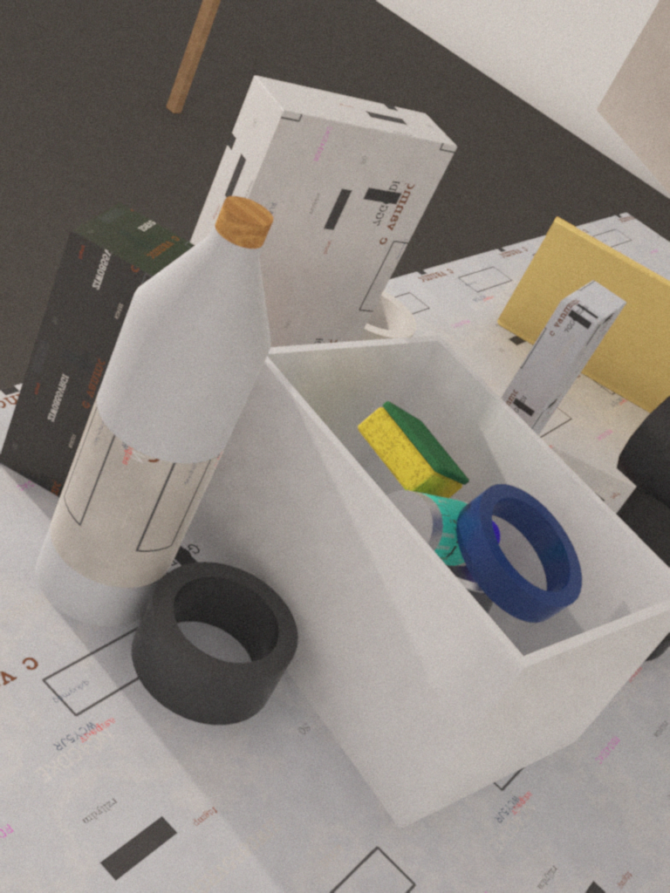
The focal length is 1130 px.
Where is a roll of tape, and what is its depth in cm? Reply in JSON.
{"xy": [199, 673], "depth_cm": 72.7}
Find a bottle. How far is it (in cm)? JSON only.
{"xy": [160, 423], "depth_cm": 67.9}
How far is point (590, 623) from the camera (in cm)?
85.7
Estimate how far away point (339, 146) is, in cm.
92.9
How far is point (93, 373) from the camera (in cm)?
79.8
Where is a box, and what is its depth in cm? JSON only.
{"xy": [561, 353], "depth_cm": 107.5}
